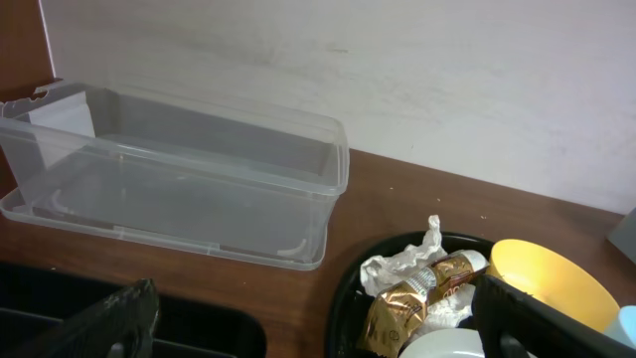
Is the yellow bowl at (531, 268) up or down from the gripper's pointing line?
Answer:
down
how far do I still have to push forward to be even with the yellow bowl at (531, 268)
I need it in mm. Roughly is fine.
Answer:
219 millimeters
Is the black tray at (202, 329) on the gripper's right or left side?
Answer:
left
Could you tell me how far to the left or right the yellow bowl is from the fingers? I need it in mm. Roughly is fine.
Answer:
246 millimeters to the right
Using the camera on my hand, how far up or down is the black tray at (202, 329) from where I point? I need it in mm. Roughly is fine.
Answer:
126 millimeters down
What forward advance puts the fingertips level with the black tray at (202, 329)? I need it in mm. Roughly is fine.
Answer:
89 millimeters
